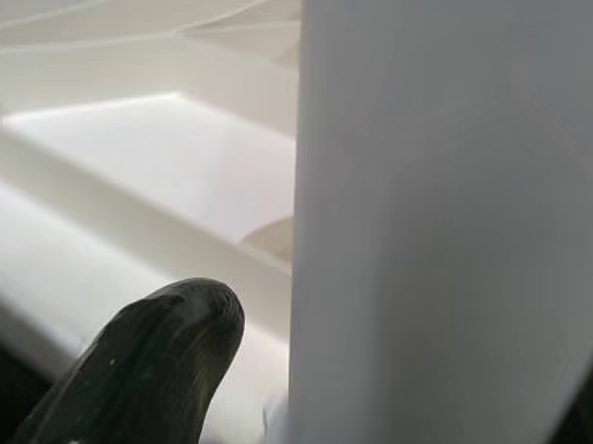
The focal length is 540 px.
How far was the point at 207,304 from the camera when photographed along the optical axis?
8.3cm

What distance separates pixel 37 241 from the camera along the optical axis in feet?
0.568

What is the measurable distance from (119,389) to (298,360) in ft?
0.075

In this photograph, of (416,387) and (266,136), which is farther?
(266,136)

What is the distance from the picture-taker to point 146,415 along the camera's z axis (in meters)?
0.063

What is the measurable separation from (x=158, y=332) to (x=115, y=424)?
15mm

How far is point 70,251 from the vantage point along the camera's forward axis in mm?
169

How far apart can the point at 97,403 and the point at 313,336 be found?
0.025 meters

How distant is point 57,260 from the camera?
6.56 inches

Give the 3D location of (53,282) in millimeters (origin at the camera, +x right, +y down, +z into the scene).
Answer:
(-70, 18, 160)

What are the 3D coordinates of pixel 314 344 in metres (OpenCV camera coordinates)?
(0.002, 0.015, 0.066)

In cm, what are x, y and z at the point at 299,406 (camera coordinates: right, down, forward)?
(0.1, 2.6, 7.4)

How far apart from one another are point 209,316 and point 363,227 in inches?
1.41

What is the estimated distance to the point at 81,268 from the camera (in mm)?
164

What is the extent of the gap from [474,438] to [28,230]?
0.159m

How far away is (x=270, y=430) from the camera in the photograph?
0.084 metres

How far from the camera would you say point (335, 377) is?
64 mm

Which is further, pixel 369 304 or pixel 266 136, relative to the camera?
pixel 266 136

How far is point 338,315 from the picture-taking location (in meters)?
0.061
